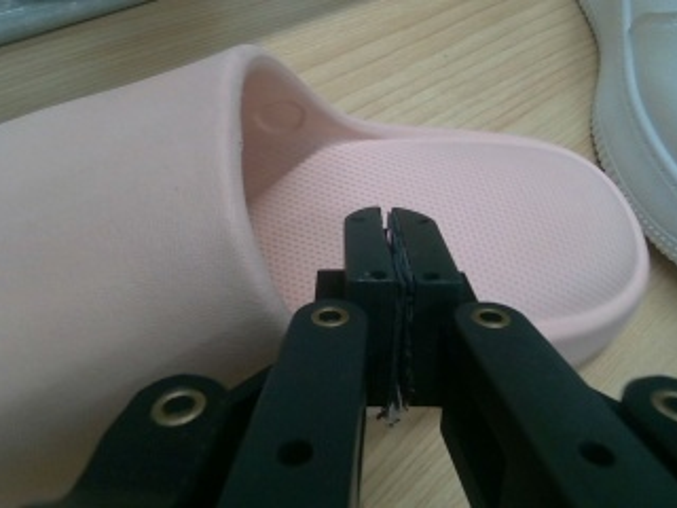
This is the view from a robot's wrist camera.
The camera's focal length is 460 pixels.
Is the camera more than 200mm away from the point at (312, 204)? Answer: nope
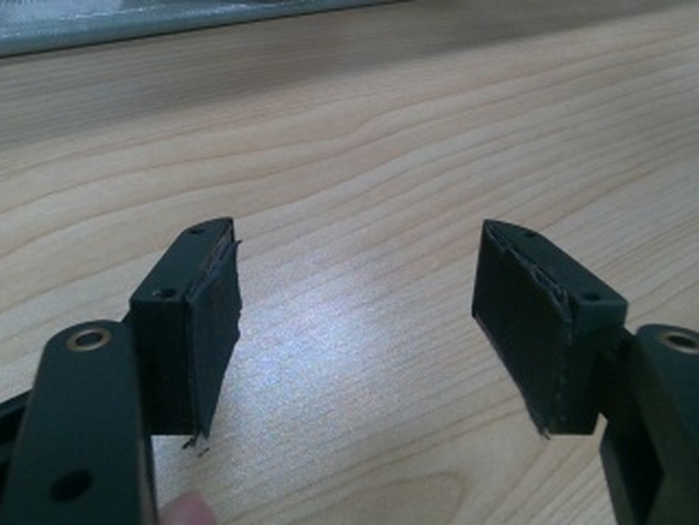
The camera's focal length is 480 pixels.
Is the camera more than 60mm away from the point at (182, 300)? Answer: yep
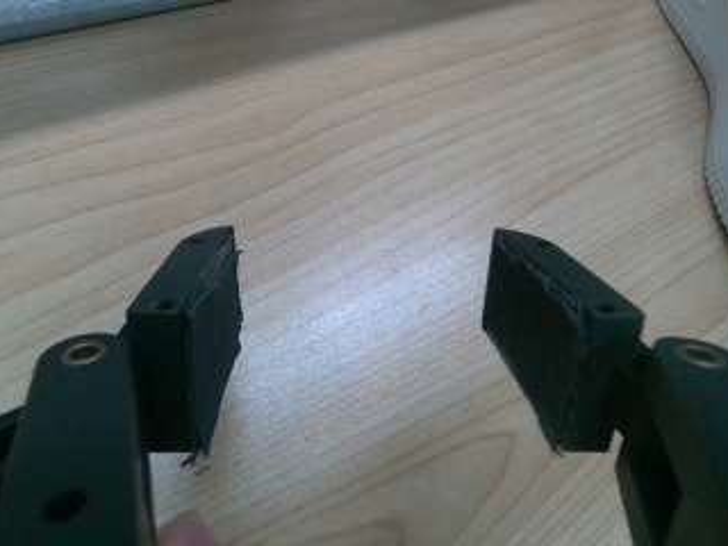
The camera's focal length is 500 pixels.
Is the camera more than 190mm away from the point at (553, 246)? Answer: nope
